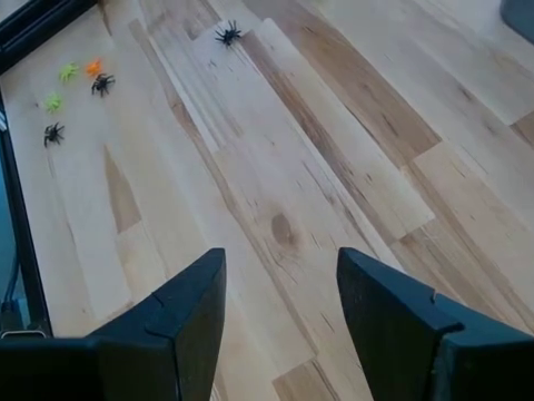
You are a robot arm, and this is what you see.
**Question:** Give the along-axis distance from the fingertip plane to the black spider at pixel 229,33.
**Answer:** 36.0 cm

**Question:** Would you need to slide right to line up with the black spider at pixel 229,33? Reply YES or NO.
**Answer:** NO

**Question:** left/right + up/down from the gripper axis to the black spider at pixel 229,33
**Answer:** 3.8 cm left, 8.9 cm up

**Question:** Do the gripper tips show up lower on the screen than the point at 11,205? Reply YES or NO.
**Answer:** YES

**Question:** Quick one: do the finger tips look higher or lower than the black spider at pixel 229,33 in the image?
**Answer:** lower

